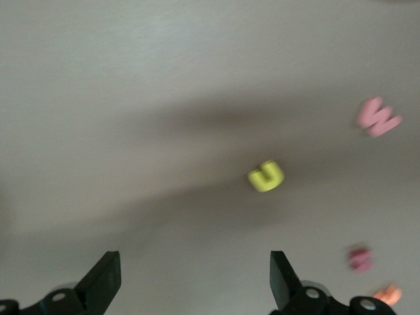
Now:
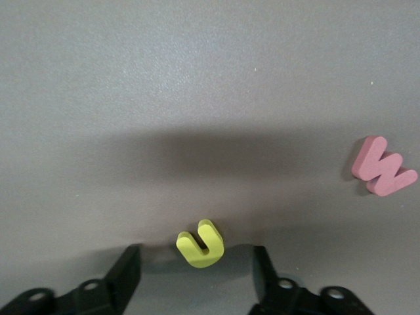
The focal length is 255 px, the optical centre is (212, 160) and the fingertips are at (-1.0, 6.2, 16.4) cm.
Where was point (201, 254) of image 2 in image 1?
[266, 182]
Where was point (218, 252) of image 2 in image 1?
[279, 180]
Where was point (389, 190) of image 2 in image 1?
[382, 132]
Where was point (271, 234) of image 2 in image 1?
[309, 167]
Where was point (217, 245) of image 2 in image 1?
[279, 175]
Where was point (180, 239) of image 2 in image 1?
[250, 175]
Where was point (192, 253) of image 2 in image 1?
[258, 183]
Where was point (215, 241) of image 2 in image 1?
[277, 173]
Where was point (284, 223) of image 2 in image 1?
[317, 159]
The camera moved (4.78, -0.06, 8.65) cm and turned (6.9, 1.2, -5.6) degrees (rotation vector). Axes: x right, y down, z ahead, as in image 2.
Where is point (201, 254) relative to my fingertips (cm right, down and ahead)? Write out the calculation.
In image 1: (266, 182)
Lens distortion: small
Corrected for the turn = (266, 182) rotated by (-6.9, -1.2, 5.6) degrees = (257, 218)
Disparity in x = 257 - 201 = 56 px
Pixels from centre = 257 - 212 = 45 px
Depth = (focal length * move right - pixels from centre * move ahead) / disparity = (255 * 4.78 - 45 * 8.65) / 56 = (1218.9 - 389.25) / 56 = 829.65 / 56 = 14.8 cm
Right of the camera = (x - centre x) * depth / focal length = (201 - 212) * 14.8 / 255 = -0.6 cm
Down from the camera = (y - centre y) * depth / focal length = (254 - 160) * 14.8 / 255 = 5.5 cm
Offset = (right, down, depth) - fingertips = (-0.6, 5.5, 14.8) - (-1.0, 6.2, 16.4) = (0.4, -0.7, -1.6) cm
Between the fingers? yes
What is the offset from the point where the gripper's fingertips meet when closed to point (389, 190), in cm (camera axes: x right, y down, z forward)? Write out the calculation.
In image 1: (382, 132)
Lens distortion: small, but there's too little parallax to triangulate reliably
Estimated depth ~ 14.5 cm
Right of the camera = (x - centre x) * depth / focal length = (389 - 212) * 14.5 / 255 = 10.1 cm
Down from the camera = (y - centre y) * depth / focal length = (190 - 160) * 14.5 / 255 = 1.7 cm
Offset = (right, down, depth) - fingertips = (10.1, 1.7, 14.5) - (-1.0, 6.2, 16.4) = (11.1, -4.5, -1.9) cm
Between the fingers? no
